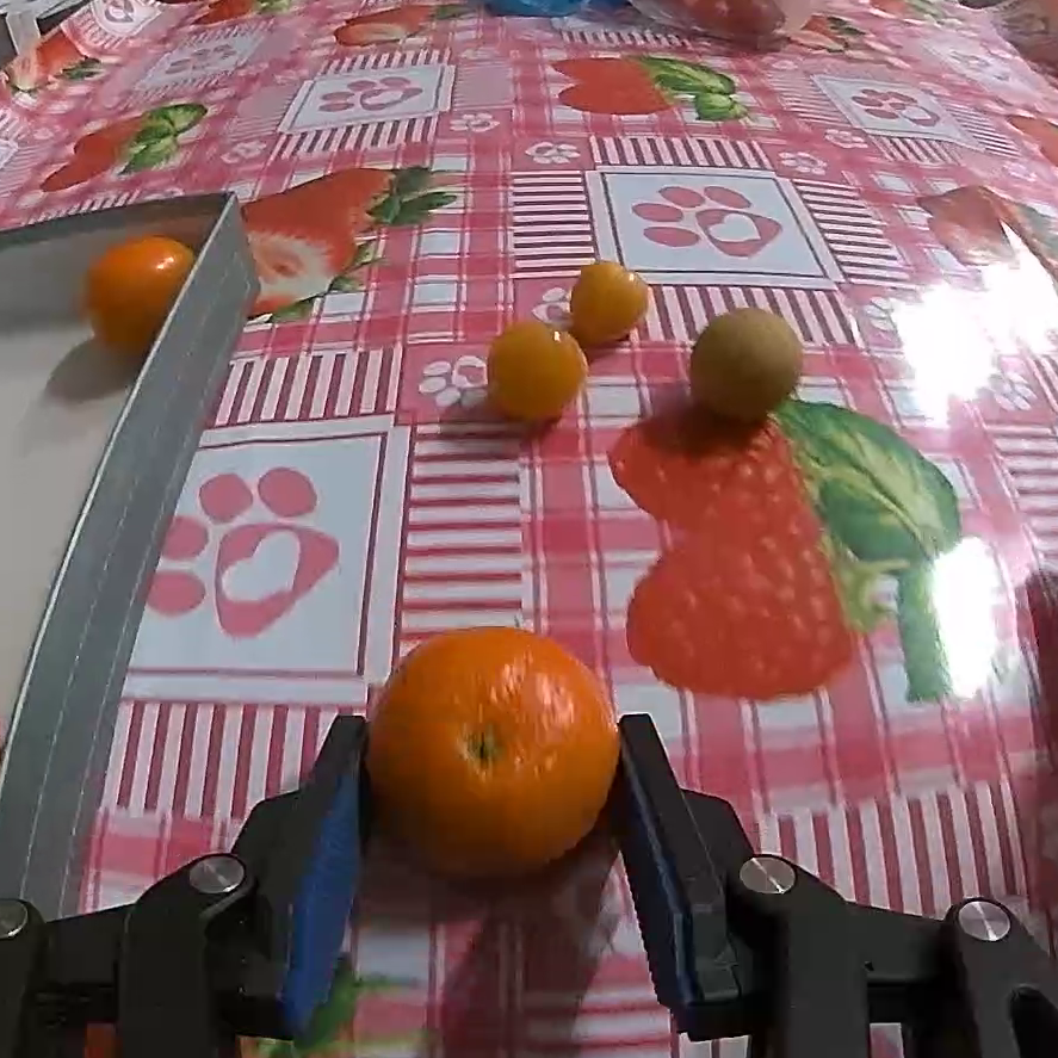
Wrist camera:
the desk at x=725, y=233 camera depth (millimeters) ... 214
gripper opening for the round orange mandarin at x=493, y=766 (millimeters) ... 38
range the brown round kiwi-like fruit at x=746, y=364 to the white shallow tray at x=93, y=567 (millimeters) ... 145
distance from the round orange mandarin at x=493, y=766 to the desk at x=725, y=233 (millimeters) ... 189
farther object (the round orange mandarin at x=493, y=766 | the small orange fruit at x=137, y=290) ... small orange fruit
